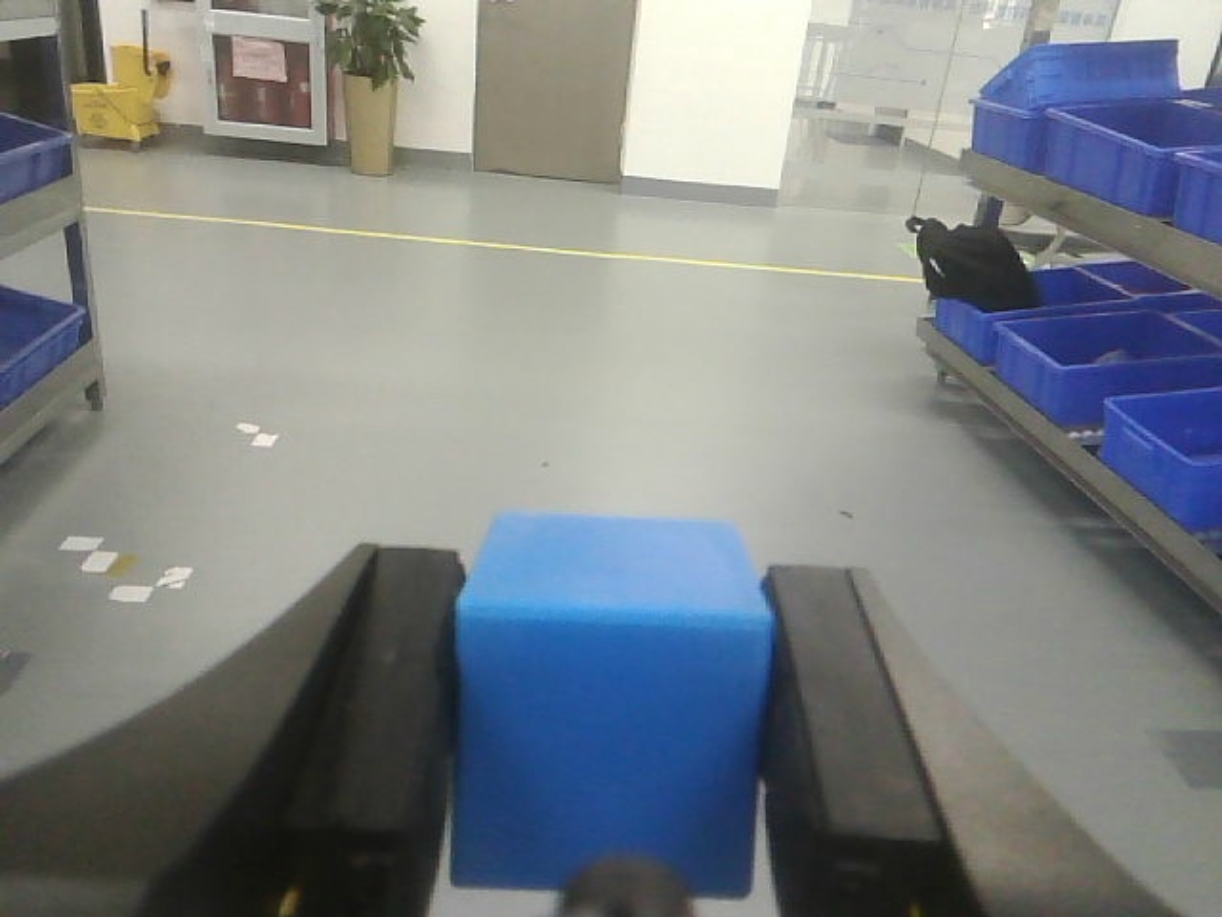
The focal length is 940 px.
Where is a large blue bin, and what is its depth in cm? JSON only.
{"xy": [1165, 428], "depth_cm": 206.2}
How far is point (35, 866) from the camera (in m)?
0.060
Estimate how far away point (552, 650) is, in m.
0.099
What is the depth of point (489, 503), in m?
2.076
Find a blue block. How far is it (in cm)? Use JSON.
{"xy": [617, 635], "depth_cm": 9.8}
